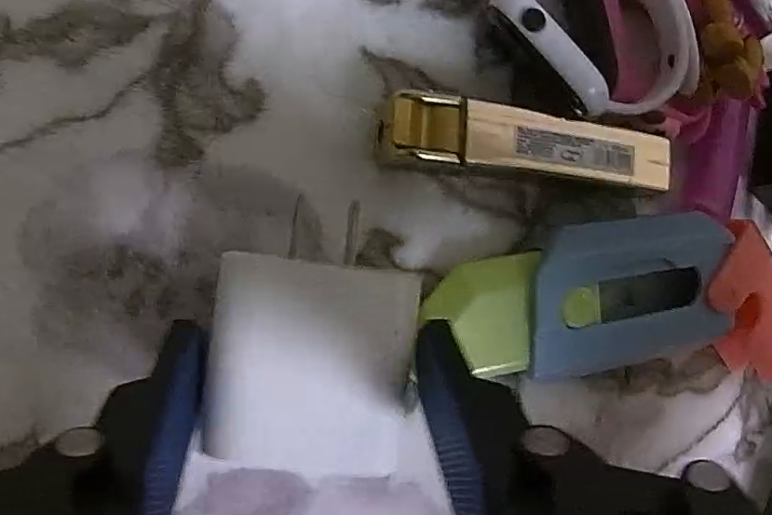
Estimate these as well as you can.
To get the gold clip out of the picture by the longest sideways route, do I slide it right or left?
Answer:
left
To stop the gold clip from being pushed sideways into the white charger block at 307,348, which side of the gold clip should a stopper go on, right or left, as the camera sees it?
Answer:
left
